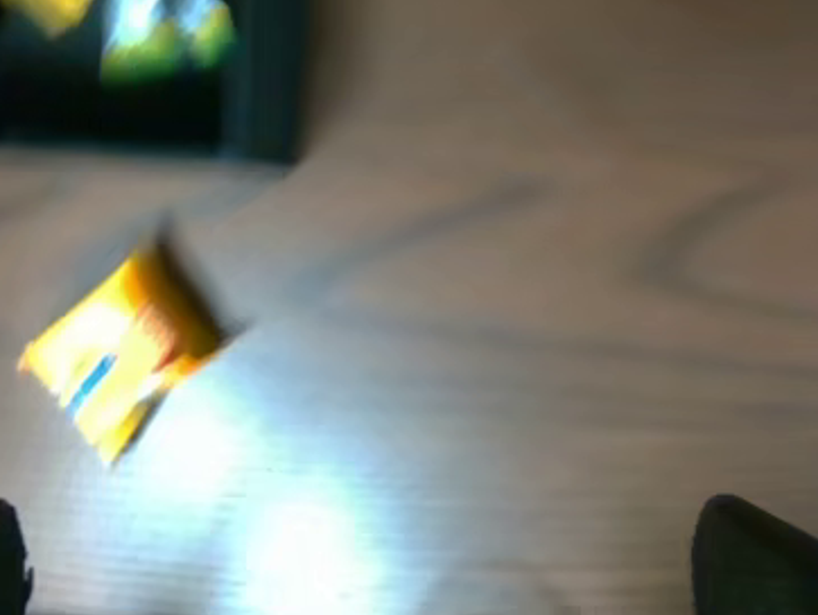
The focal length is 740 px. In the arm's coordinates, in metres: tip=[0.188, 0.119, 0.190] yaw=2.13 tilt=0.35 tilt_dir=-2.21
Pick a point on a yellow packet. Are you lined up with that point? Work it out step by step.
Yellow packet: pixel (141, 335)
Where the gripper would land: (416, 320)
Error right in the image ≈ -0.104 m
Error up in the image ≈ -0.004 m
Image right, in the arm's axes = (cos(yaw), sin(yaw)) = (cos(2.13), sin(2.13)) = (-0.531, 0.848)
Image up, in the arm's axes = (-sin(yaw), cos(yaw)) = (-0.848, -0.531)
Move = error right · image right + error up · image up = -0.104 · (-0.531, 0.848) + (-0.004) · (-0.848, -0.531) = (0.059, -0.086) m
New position = tip + move = (0.188, 0.119) + (0.059, -0.086) = (0.247, 0.033) m
Length of the move = √(0.059² + (-0.086)²) = 0.104 m
Lined up (within 0.02 m)? 0.104 ≥ 0.02, so no
